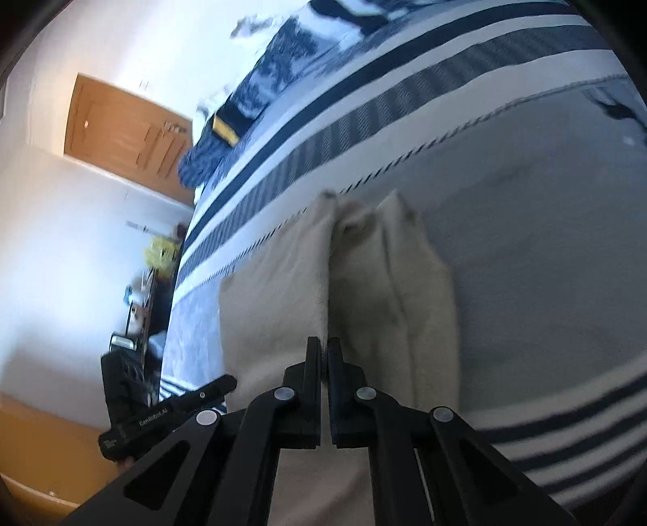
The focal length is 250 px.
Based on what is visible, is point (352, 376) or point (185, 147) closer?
point (352, 376)

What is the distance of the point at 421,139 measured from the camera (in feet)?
0.686

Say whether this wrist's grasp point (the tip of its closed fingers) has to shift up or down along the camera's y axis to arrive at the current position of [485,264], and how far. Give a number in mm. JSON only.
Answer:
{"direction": "up", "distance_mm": 45}

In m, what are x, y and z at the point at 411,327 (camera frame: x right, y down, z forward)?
(0.062, 0.035, 0.157)

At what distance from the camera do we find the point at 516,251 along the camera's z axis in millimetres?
125

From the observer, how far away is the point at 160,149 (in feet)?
5.381

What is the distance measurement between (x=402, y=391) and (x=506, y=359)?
71 millimetres

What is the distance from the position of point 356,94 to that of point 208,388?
1.501 ft

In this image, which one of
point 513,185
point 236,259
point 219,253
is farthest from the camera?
point 219,253

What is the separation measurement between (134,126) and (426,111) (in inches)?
89.73

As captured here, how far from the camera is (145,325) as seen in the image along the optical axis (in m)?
1.270

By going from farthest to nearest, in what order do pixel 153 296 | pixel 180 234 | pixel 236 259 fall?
pixel 180 234 → pixel 153 296 → pixel 236 259

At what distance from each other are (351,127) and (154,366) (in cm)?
163.7

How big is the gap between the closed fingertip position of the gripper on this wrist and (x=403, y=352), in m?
0.061

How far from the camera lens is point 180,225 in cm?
220.8

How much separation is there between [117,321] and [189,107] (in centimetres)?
175.8

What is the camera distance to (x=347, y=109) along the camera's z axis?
33.1 cm

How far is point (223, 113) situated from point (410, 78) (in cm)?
79.4

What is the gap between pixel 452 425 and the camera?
0.057m

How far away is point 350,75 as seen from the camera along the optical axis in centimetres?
37.5

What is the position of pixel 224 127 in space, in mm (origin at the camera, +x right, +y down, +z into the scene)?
(-369, -576, 782)

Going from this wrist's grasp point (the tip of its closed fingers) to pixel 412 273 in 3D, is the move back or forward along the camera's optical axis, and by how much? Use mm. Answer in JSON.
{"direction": "forward", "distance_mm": 42}

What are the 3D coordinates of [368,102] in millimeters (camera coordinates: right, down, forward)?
(73, -257, 297)

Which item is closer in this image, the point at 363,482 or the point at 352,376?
the point at 352,376

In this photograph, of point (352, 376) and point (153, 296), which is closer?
point (352, 376)

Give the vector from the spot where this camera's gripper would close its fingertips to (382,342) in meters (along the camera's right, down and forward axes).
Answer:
(0.042, 0.009, 0.034)

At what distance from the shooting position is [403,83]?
25.6 centimetres
